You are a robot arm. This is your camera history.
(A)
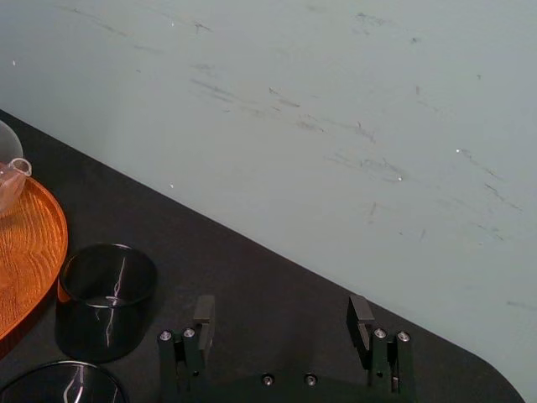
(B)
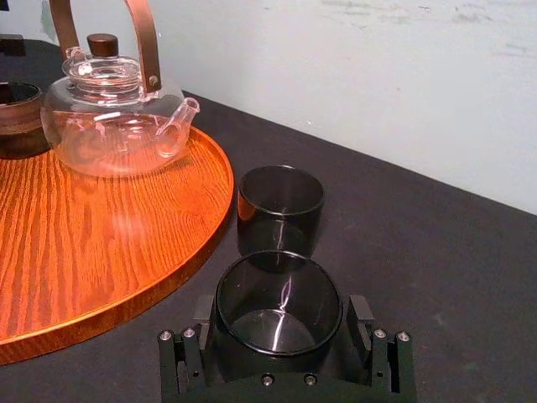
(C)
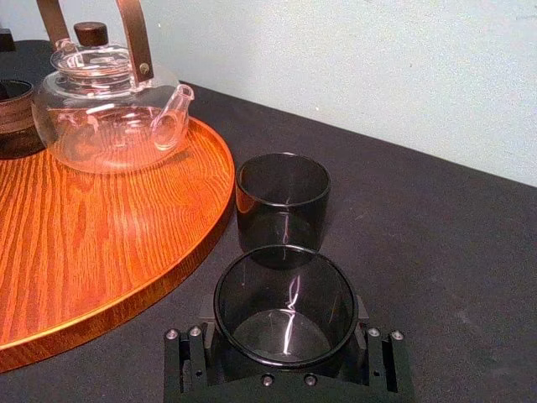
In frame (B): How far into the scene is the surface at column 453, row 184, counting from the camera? 0.392 m
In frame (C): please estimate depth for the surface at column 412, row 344 0.196 m
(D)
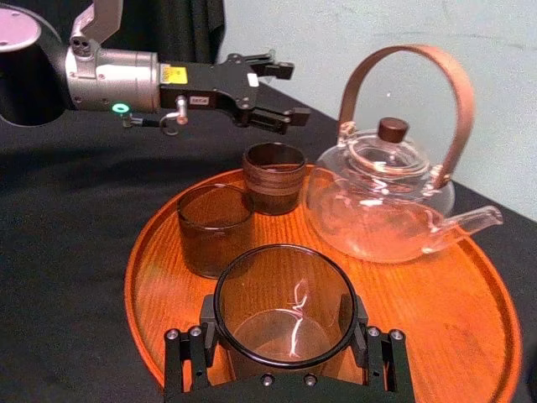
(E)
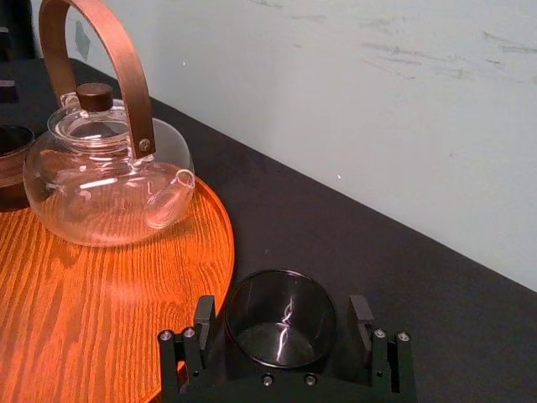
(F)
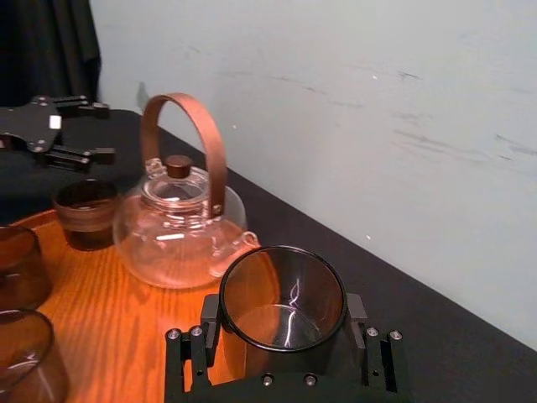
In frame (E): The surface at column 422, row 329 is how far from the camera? 0.256 m
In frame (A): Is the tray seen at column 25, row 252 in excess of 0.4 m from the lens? No
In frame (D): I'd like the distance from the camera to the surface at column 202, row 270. 0.297 m
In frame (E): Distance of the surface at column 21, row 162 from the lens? 0.302 m
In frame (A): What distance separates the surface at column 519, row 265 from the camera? 0.360 m
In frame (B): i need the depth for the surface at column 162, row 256 0.260 m
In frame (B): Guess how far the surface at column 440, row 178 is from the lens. 0.397 m
